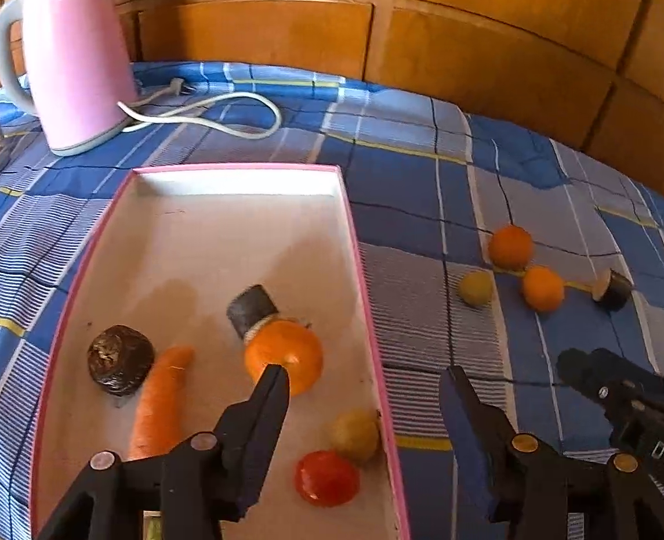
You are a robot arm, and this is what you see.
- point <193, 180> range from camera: 0.288 meters
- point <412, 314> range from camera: 0.242 meters
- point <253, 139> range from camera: 0.370 meters
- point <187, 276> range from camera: 0.241 meters
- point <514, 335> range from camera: 0.236 meters
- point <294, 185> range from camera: 0.300 meters
